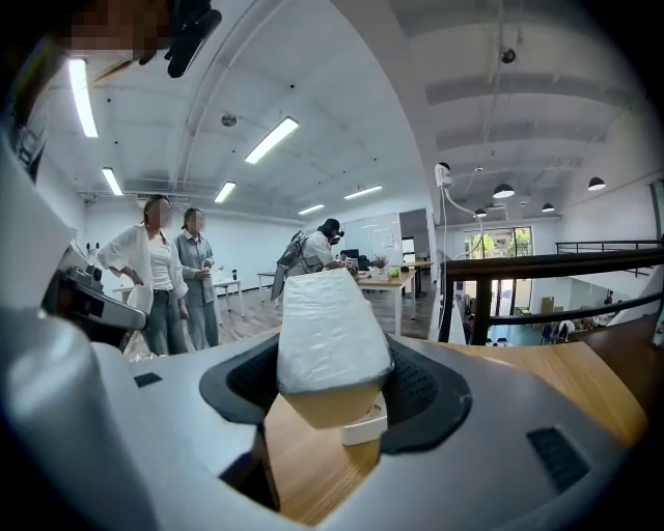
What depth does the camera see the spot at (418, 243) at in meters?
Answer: 4.52 meters.
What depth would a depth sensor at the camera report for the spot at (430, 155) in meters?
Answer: 1.43 meters.
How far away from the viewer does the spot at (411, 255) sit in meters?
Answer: 4.65 meters.
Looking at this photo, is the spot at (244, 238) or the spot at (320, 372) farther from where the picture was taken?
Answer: The spot at (244, 238).
